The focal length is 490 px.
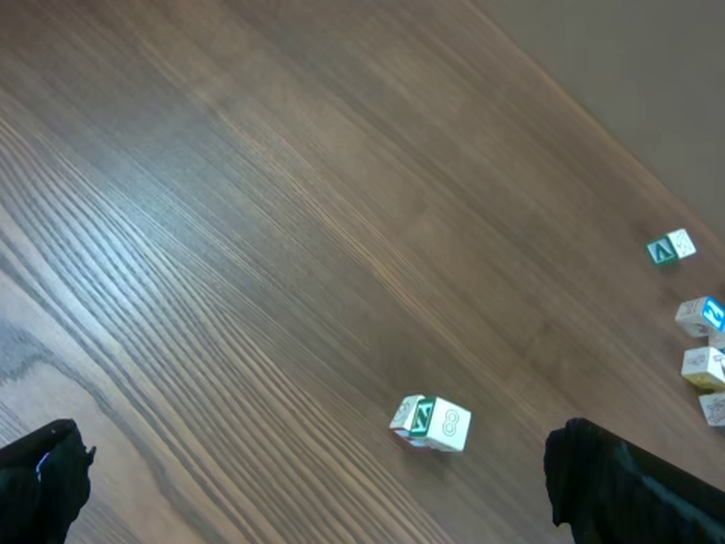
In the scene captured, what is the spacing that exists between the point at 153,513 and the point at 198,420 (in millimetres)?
67

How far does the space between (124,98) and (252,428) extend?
0.991 feet

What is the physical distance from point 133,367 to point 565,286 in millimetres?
421

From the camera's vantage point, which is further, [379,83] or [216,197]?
[379,83]

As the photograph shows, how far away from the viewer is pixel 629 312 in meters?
0.544

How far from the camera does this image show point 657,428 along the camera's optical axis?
50.7 centimetres

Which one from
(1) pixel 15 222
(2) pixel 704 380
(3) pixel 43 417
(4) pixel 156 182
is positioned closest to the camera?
(3) pixel 43 417

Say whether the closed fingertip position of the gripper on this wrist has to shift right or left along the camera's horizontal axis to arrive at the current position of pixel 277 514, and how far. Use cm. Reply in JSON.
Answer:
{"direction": "left", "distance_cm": 5.5}

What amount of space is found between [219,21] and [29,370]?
36.6 centimetres

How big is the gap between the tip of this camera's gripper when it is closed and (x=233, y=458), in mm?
293

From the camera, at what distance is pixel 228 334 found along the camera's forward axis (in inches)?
15.03

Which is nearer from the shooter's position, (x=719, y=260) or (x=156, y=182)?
(x=156, y=182)

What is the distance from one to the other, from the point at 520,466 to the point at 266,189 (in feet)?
1.085

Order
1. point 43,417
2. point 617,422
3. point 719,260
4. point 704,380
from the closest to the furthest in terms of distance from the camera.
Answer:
point 43,417, point 617,422, point 704,380, point 719,260

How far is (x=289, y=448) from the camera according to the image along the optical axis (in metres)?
0.371

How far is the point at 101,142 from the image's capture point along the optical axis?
1.289 feet

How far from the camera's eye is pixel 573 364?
19.49 inches

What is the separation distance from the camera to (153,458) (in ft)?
1.101

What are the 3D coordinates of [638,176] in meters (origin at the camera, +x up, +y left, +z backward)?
(0.117, -0.335, -0.622)

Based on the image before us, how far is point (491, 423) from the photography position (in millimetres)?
441

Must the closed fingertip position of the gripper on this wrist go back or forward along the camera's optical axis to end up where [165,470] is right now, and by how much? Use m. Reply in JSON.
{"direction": "forward", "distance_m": 0.241}

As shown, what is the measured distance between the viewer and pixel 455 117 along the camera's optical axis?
1.800 ft

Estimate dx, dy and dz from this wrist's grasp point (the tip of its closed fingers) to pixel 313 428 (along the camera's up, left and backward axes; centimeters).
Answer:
(-8.9, 3.1, -28.8)

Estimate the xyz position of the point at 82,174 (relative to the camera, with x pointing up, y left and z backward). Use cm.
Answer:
(7.9, 22.7, -37.9)

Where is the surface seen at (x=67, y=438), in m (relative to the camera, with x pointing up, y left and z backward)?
(-0.031, 0.054, -0.085)

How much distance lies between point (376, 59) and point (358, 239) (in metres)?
0.219

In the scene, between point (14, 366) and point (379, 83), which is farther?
point (379, 83)
